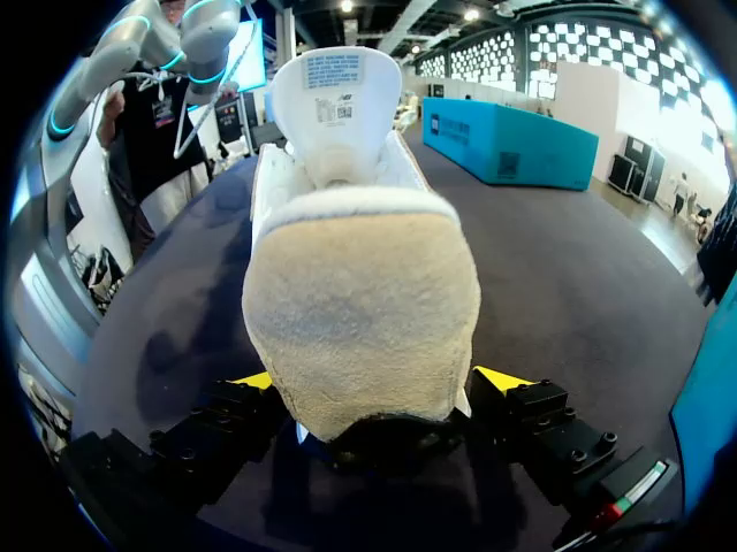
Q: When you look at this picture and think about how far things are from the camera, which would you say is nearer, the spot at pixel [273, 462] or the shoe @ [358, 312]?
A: The closer one is the shoe @ [358, 312].
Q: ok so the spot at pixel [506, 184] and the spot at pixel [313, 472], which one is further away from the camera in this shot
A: The more distant is the spot at pixel [506, 184].
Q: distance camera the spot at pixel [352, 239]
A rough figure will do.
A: Maybe 4 cm.
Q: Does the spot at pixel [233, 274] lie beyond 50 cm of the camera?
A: no
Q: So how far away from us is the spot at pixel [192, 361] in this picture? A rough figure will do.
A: Its depth is about 14 cm.
